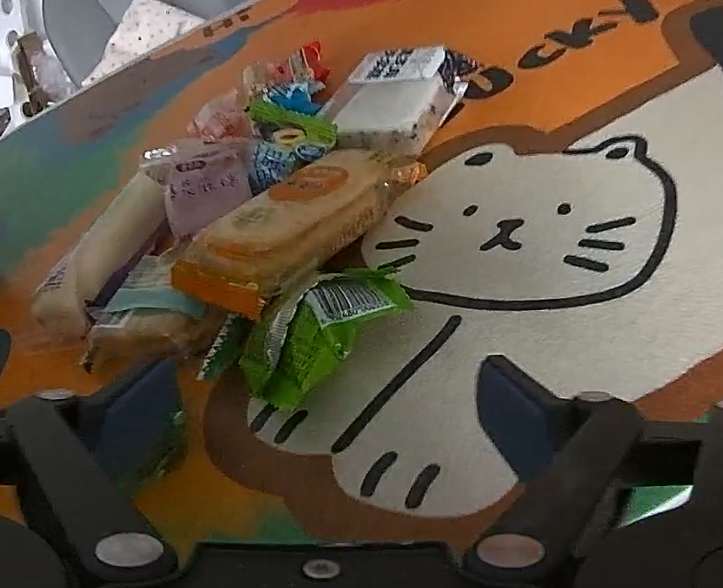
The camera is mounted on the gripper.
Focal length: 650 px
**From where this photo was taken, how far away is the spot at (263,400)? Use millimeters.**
222mm

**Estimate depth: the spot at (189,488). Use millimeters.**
204mm

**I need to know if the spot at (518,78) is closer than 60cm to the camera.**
Yes

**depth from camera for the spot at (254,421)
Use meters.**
0.217m

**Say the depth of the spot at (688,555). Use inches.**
2.2in

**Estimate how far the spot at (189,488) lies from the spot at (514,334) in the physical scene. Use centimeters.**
11.7cm

